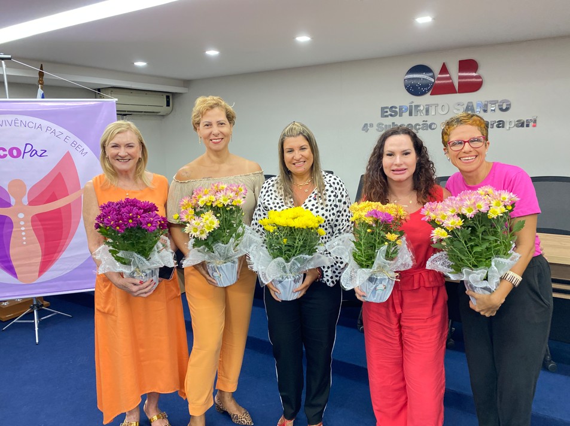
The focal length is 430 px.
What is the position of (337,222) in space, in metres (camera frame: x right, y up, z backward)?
(0.23, -0.04, -1.88)

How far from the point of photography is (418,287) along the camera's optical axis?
1736 millimetres

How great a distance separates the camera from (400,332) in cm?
180

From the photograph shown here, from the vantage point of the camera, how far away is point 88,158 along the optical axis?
321 centimetres

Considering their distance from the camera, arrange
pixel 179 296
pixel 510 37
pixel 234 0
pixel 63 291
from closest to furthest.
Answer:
pixel 179 296 < pixel 234 0 < pixel 63 291 < pixel 510 37

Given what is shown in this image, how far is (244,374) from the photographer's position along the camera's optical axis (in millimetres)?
2699

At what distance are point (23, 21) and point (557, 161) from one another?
504 centimetres

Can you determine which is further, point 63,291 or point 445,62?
point 445,62

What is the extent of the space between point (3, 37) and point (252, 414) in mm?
3836

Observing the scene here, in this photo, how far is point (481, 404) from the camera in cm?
175

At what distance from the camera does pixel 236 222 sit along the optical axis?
5.76 feet

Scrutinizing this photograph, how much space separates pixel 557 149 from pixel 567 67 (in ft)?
2.61

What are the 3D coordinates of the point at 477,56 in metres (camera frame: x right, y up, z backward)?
(2.05, 1.67, -4.56)

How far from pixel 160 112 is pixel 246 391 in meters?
5.70

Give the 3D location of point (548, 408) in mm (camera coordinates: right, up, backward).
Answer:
(1402, -1040, -2277)

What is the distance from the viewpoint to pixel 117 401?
204 centimetres

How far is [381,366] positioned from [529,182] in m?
0.95

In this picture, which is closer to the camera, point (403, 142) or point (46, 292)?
point (403, 142)

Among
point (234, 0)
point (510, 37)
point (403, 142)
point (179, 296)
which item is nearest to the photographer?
point (403, 142)

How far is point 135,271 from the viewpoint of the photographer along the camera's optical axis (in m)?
1.80

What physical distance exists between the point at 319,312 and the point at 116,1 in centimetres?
251

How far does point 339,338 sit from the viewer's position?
3.14m

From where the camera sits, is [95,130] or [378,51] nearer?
[95,130]
